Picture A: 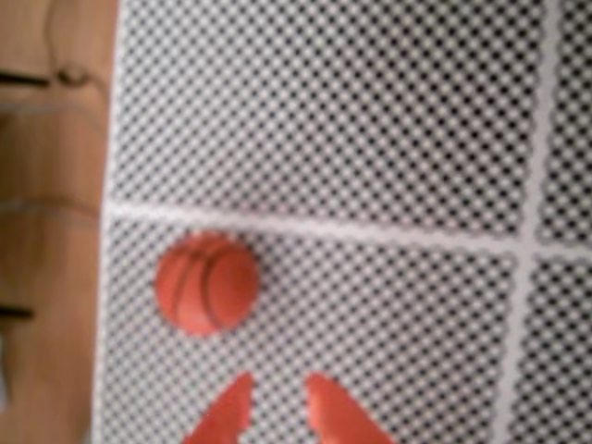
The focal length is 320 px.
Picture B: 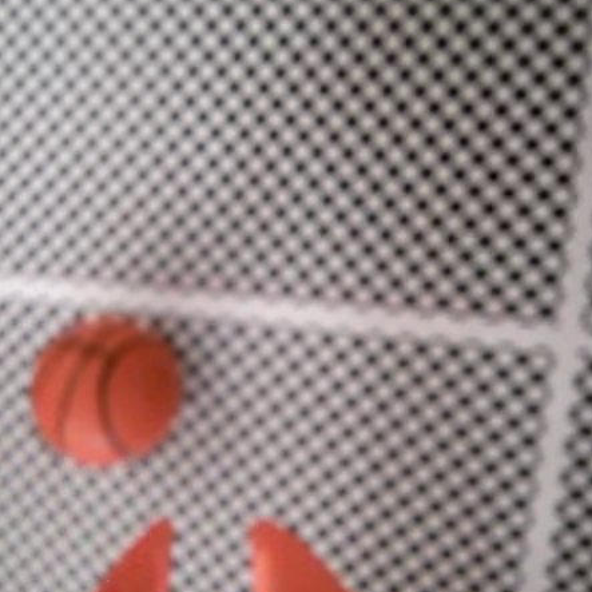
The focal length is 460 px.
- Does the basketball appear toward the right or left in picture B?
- Left
